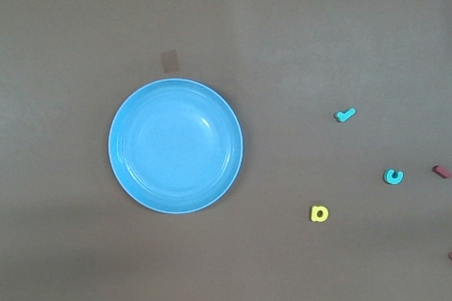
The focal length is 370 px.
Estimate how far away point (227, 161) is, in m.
0.553
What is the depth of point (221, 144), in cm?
55.2
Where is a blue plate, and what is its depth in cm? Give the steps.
Position in the image: (175, 135)
Opposite edges: (175, 78), (175, 213)
Apparent size = 213 - 78 = 135 px
Physical size: about 19.8 cm
Depth = focal length * physical size / apparent size = 370 * 19.8 / 135 = 54.3 cm
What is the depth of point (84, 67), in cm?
54.3
